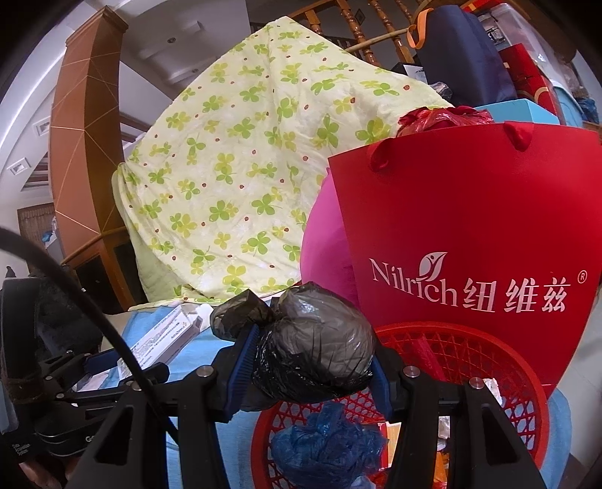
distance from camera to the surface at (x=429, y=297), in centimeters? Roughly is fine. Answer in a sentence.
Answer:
From where the picture was taken, the surface at (x=429, y=297) is about 22 cm away.
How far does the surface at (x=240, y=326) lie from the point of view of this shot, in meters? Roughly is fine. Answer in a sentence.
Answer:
Seen from the camera, the surface at (x=240, y=326) lies at a depth of 0.11 m.
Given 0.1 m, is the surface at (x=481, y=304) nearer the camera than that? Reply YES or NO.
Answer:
NO
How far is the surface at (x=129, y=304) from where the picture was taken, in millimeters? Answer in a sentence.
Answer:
From where the picture was taken, the surface at (x=129, y=304) is about 856 mm away.
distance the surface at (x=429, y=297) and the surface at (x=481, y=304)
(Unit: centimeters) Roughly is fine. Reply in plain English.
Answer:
Straight-line distance, the surface at (x=429, y=297) to the surface at (x=481, y=304): 6 cm.
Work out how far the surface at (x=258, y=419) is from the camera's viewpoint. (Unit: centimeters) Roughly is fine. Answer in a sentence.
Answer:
The z-distance from the camera to the surface at (x=258, y=419) is 16 cm.
